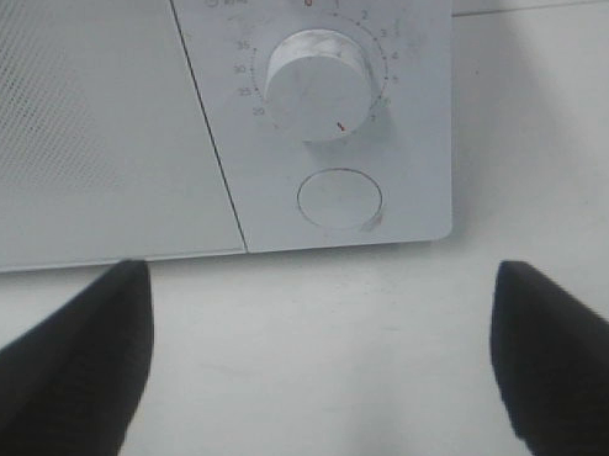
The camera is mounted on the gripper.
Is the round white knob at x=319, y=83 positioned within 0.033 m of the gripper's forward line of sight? Yes.
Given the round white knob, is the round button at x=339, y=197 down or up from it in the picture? Down.
